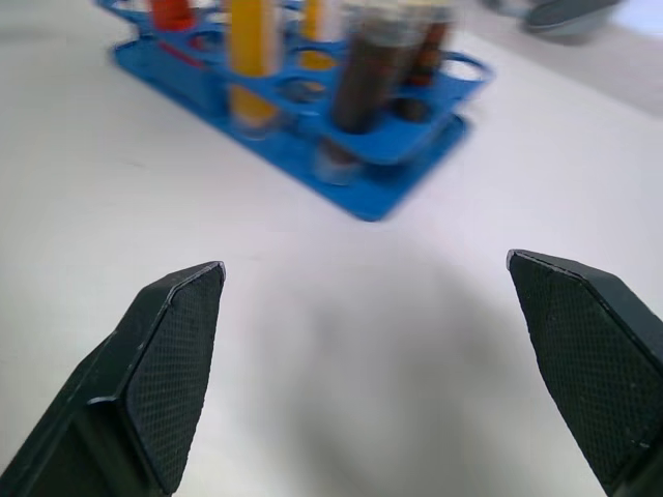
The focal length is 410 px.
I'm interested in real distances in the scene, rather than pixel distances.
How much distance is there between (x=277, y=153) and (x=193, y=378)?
19.4 cm

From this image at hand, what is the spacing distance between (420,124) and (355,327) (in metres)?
0.119

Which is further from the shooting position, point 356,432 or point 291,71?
point 291,71

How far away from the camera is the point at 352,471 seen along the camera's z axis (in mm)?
148

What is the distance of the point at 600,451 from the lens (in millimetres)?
68

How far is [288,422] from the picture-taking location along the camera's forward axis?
6.12 inches

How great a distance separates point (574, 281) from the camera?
0.076 meters

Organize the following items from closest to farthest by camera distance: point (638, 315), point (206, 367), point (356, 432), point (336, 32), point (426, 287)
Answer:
point (638, 315) → point (206, 367) → point (356, 432) → point (426, 287) → point (336, 32)

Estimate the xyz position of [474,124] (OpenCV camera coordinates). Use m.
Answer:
(0.113, -0.094, 0.309)

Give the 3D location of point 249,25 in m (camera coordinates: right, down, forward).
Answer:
(-0.040, -0.115, 0.209)

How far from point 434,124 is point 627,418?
19.4cm

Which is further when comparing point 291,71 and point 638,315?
point 291,71

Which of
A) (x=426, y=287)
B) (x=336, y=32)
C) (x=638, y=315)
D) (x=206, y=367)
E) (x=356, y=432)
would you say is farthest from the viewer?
(x=336, y=32)

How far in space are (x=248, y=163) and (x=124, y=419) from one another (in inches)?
8.35

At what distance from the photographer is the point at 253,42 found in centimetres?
21.6

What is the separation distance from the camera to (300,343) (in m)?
0.176

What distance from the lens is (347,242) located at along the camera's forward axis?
0.221 metres

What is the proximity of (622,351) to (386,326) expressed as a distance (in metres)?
0.126

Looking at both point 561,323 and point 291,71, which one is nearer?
point 561,323

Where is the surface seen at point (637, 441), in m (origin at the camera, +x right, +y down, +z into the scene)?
(0.046, 0.029, 0.060)

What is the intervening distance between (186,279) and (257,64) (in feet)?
0.594

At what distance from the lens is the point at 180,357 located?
0.239 ft

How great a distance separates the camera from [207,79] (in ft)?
0.827
